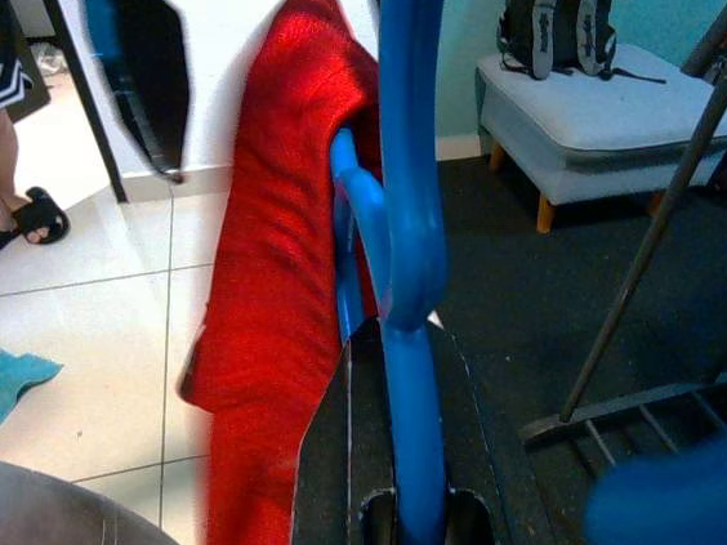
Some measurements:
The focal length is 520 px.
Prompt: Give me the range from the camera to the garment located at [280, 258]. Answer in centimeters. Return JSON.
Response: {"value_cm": 13.3}

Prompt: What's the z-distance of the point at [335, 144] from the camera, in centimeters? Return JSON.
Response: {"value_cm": 12.0}

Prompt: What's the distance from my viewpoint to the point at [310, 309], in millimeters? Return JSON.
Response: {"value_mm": 127}

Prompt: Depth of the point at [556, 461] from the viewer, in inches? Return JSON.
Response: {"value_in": 33.7}

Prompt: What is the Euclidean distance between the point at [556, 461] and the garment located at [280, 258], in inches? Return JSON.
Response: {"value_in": 33.8}

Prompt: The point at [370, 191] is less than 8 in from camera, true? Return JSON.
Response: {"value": true}

